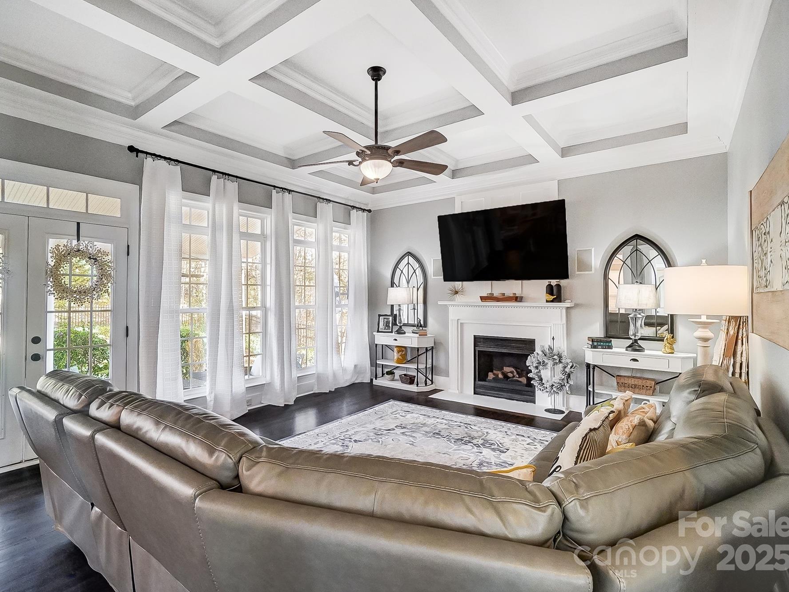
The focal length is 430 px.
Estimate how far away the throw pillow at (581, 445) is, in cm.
169.7
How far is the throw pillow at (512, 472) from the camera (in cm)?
153.1
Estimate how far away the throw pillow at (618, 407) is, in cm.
234.0
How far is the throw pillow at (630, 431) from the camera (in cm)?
189.5
